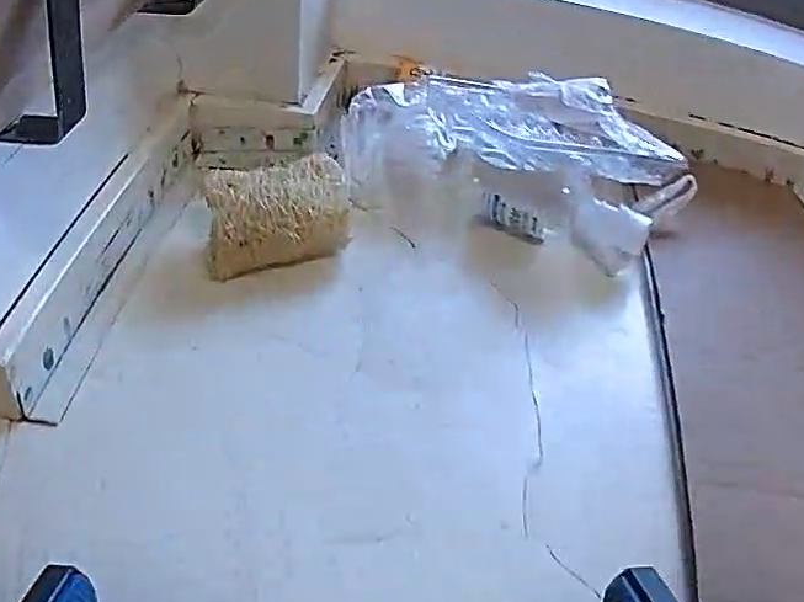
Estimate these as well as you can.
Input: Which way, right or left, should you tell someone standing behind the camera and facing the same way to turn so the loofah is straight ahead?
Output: left
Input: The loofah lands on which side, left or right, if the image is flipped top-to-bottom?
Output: left
